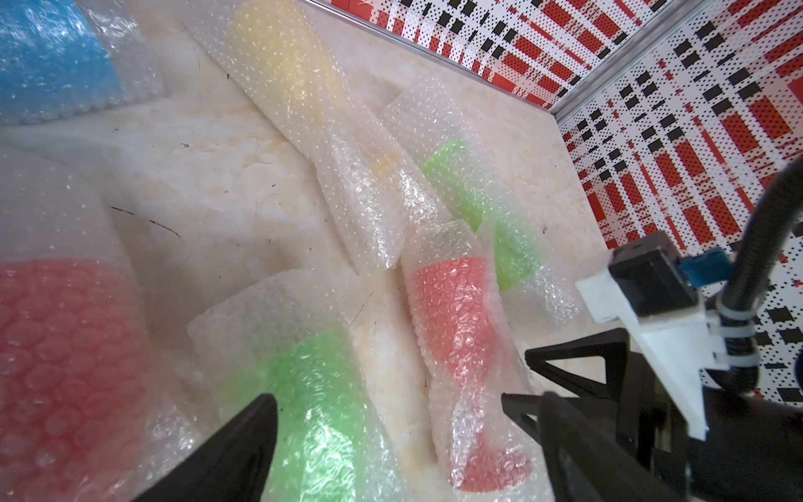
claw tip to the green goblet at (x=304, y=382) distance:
9.1 centimeters
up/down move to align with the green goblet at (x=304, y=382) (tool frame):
down 4.9 centimeters
